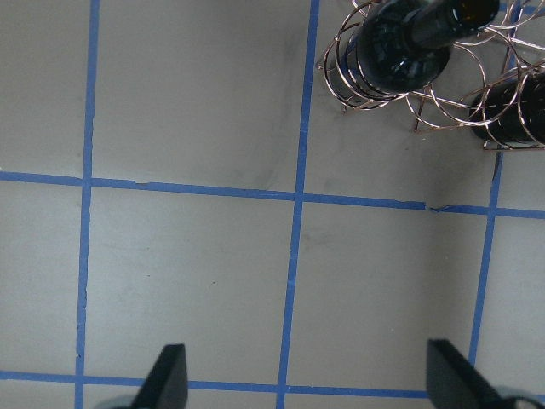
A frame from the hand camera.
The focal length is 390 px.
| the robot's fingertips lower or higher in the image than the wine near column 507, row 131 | lower |
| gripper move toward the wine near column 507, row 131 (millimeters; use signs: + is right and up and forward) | (221, 110, 243) |
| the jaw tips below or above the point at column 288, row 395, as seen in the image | above |
